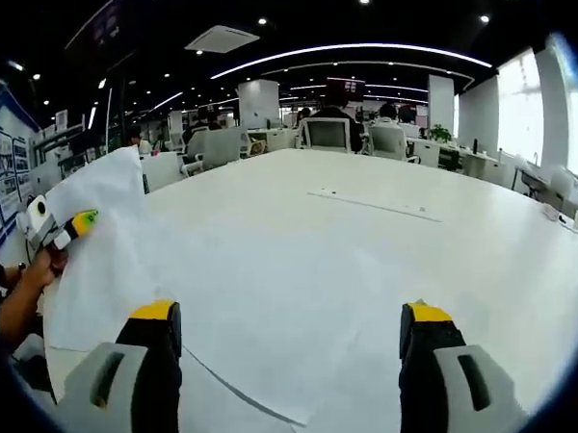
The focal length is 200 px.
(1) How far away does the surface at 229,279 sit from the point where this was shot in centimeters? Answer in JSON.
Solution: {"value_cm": 21.4}
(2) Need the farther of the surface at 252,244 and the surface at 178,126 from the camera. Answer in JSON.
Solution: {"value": "surface at 178,126"}
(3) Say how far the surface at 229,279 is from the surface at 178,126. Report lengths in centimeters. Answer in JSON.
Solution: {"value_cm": 600.0}
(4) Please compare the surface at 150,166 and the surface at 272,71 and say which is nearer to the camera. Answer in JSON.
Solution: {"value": "surface at 150,166"}
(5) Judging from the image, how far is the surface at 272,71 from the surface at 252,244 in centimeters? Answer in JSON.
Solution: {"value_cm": 604.1}
